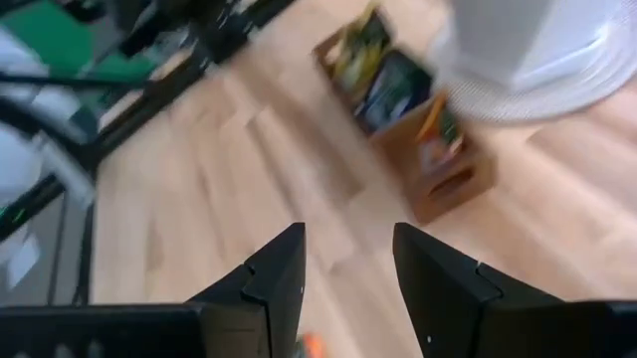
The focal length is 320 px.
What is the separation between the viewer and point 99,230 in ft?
1.731

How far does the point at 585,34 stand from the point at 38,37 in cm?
353.3

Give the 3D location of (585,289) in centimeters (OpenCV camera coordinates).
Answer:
(17.7, 7.5, 21.7)

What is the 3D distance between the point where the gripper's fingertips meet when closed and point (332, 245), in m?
0.217

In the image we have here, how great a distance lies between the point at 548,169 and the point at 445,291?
0.830ft

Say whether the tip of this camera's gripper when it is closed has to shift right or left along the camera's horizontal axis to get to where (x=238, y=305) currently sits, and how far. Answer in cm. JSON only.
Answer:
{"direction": "left", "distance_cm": 2.5}

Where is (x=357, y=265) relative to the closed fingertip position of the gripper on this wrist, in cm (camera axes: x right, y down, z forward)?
(2.0, 6.1, 19.0)

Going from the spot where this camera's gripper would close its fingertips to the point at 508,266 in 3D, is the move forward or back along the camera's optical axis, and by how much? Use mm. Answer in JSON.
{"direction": "forward", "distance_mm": 135}

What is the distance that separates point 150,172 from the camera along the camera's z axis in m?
0.545

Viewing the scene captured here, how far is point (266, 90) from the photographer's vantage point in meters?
0.507

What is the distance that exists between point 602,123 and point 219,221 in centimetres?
40.5

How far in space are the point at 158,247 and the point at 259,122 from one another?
0.223m

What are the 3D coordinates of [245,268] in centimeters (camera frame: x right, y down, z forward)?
(-1.8, 2.0, 7.1)

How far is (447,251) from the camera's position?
81 millimetres

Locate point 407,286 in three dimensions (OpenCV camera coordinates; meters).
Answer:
(0.023, 0.030, 0.091)

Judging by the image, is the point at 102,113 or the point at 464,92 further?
the point at 102,113

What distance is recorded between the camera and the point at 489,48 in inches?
11.01

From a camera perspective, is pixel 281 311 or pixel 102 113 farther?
pixel 102 113

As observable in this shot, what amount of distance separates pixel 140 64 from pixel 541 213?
0.983 metres

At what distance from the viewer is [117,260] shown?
1.527 ft

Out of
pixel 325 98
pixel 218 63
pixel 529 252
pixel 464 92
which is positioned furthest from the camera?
pixel 218 63

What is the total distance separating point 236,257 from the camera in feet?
1.210

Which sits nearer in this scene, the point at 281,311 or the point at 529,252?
the point at 281,311

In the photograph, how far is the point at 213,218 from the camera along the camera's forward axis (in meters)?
0.418

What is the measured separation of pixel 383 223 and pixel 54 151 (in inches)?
24.26

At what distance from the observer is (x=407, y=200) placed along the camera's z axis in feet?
1.006

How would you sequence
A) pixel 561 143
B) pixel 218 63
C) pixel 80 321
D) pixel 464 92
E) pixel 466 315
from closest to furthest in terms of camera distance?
1. pixel 80 321
2. pixel 466 315
3. pixel 561 143
4. pixel 464 92
5. pixel 218 63
